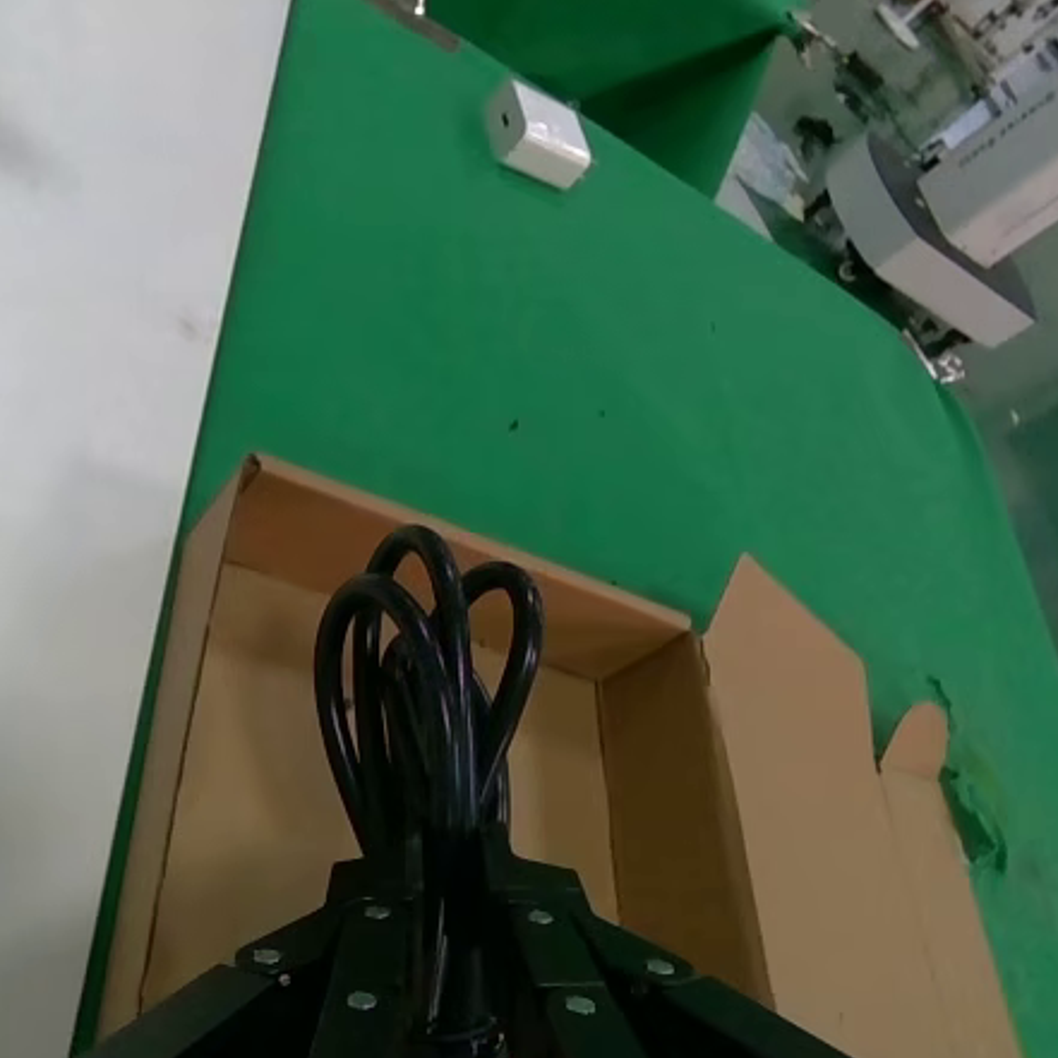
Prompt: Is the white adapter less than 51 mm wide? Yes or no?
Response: No

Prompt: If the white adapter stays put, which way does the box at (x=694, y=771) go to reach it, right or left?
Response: left

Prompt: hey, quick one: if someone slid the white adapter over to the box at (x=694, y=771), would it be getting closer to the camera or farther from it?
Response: closer

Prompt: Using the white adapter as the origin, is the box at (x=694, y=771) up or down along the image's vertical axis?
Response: down

